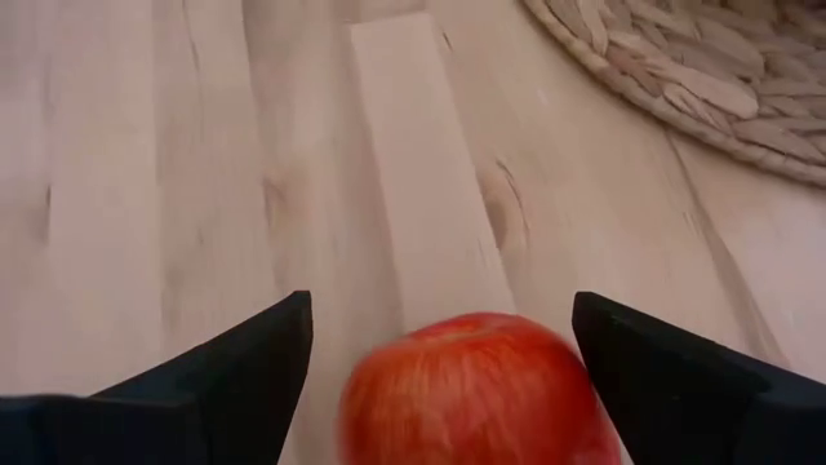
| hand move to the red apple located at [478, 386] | 0cm to the right / 1cm down / 2cm back |
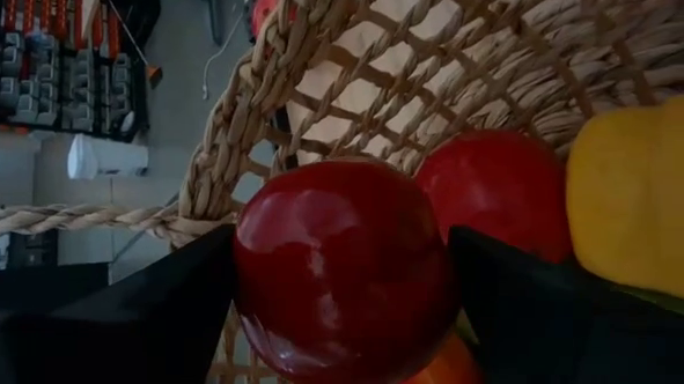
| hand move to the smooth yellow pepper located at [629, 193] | 11cm to the right / 0cm up / 3cm forward |
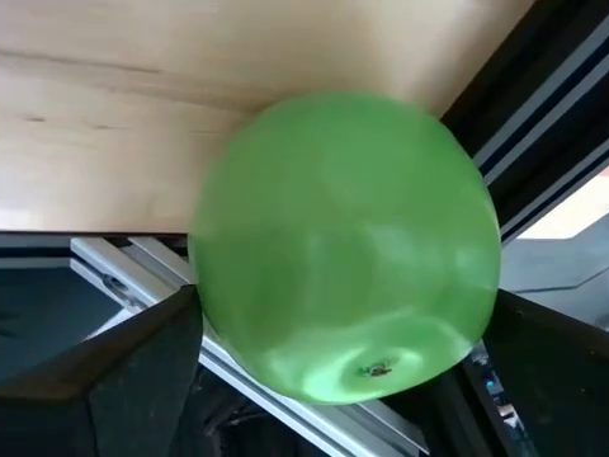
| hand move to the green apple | 0cm to the left / 3cm up / 2cm back |
